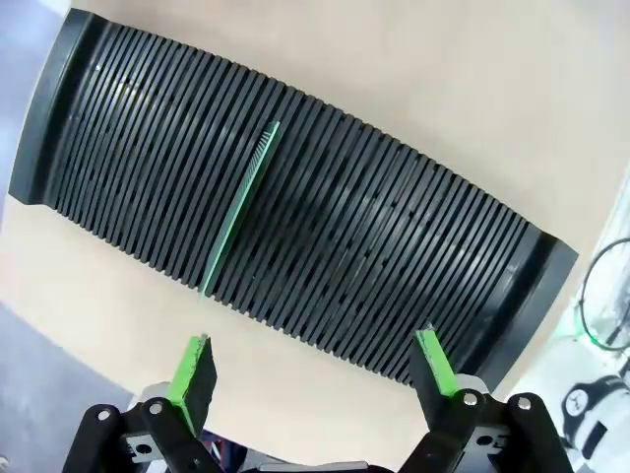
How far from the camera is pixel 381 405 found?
309 millimetres

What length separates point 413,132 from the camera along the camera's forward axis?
0.892 feet

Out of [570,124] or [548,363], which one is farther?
[548,363]

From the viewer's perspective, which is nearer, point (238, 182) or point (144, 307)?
point (238, 182)

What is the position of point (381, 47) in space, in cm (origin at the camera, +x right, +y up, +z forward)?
(5.4, 15.7, 25.7)

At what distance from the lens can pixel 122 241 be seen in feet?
0.892

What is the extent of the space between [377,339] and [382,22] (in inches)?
10.38

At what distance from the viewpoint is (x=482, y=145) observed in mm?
273

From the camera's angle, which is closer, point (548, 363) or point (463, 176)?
point (463, 176)

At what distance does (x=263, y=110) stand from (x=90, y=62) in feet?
0.537

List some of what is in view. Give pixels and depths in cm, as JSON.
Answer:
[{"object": "PCB", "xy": [242, 204], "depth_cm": 26.1}, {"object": "rack", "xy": [394, 256], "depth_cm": 27.0}]

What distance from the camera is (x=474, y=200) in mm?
261

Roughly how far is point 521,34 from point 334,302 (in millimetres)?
296

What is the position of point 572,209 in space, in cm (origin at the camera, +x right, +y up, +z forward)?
(24.9, 3.1, 28.2)

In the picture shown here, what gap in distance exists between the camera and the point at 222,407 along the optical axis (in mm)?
321

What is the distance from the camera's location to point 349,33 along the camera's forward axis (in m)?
0.255

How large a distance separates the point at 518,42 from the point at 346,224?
0.233 metres

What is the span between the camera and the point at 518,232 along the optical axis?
0.263 metres
